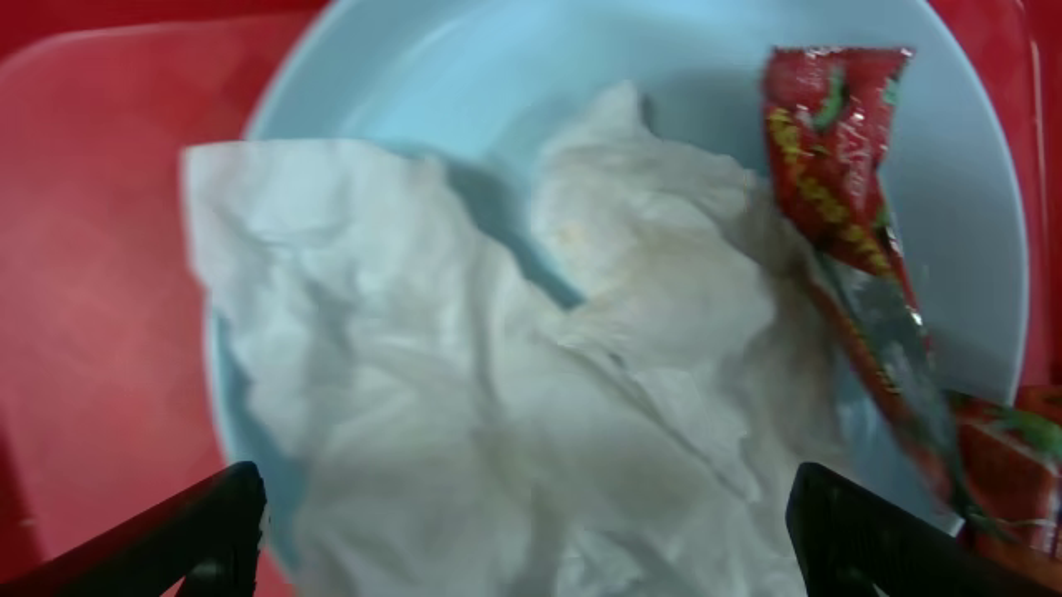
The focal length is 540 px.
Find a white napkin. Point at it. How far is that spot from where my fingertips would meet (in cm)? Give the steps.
Where the fingertips would meet: at (526, 490), depth ≈ 9.5 cm
White napkin: at (548, 450), depth ≈ 12.9 cm
Forward = object depth − fingertip depth = 12.9 − 9.5 = 3.4 cm
Right of the fingertips ≈ 0.5 cm
Down from the fingertips ≈ 0.2 cm
Total distance = √(forward² + right² + down²) = √(3.4² + 0.5² + 0.2²) = 3.4 cm
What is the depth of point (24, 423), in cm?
11.2
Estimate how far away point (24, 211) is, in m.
0.109
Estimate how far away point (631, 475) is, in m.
0.131
